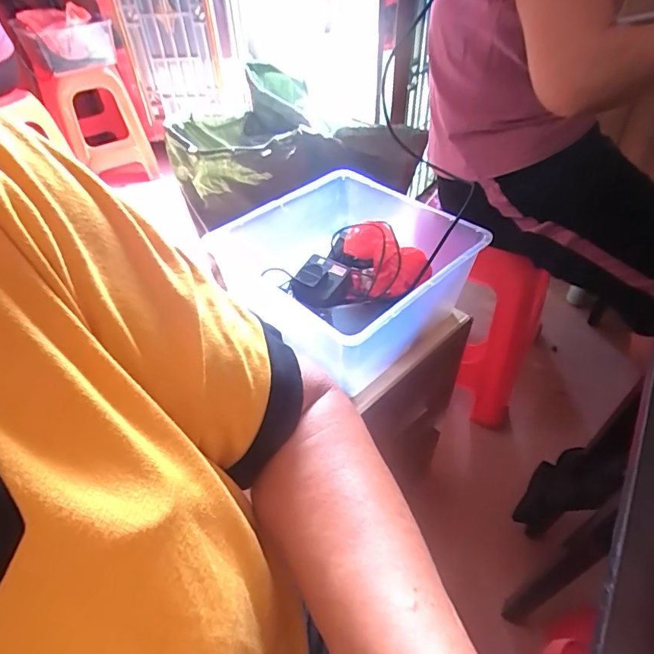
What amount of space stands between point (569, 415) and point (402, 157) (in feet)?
2.538

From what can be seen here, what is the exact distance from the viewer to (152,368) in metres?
0.193

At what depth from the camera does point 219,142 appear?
1174 millimetres

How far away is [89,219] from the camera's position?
18.5cm

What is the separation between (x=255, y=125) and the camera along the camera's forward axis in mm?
1234

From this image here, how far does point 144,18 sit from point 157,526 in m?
2.128

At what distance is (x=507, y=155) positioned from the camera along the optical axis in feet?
2.508

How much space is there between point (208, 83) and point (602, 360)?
1.822 metres

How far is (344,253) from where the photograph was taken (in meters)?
0.797

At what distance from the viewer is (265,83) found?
113.1cm

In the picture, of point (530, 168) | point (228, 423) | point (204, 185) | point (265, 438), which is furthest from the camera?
point (204, 185)

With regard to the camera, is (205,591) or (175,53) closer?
(205,591)

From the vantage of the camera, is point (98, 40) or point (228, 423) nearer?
point (228, 423)

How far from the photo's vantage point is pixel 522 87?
27.17 inches

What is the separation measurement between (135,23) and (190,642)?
2.183 m

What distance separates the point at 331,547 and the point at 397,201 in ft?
2.032

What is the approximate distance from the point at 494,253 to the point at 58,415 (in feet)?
2.757

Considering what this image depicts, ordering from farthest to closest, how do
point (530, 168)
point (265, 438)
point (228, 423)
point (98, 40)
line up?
point (98, 40)
point (530, 168)
point (265, 438)
point (228, 423)

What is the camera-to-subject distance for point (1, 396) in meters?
0.142

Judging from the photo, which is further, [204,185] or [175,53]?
[175,53]

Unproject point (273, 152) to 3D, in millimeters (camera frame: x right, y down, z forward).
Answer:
(-128, -417, 1105)

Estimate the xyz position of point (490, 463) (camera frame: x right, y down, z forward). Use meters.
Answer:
(0.403, 0.335, 1.126)

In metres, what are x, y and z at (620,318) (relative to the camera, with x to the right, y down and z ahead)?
(0.583, -0.018, 0.906)
